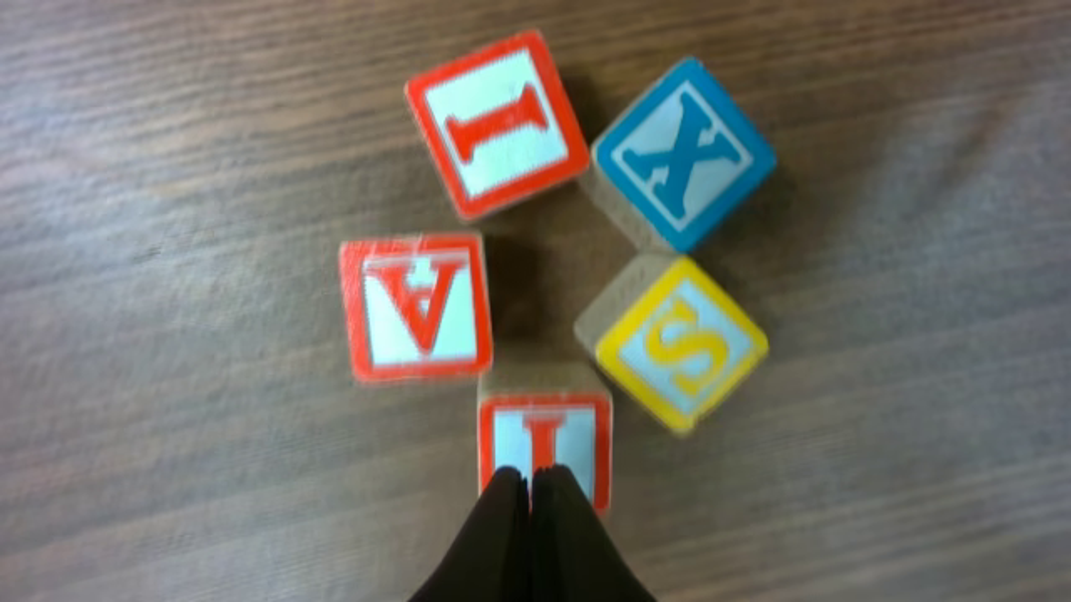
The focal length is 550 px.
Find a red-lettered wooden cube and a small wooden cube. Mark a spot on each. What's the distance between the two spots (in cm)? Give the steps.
Red-lettered wooden cube: at (489, 101), depth ≈ 10.9 cm
Small wooden cube: at (544, 410), depth ≈ 11.6 cm
Offset across the image ≈ 6.5 cm
Depth offset = 11.6 - 10.9 = 0.7 cm
Distance = √(offset across the image² + depth offset²) = √(6.5² + 0.7²) = 6.5 cm
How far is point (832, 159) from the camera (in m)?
0.148
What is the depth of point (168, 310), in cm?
13.9
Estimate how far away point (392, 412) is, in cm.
14.8
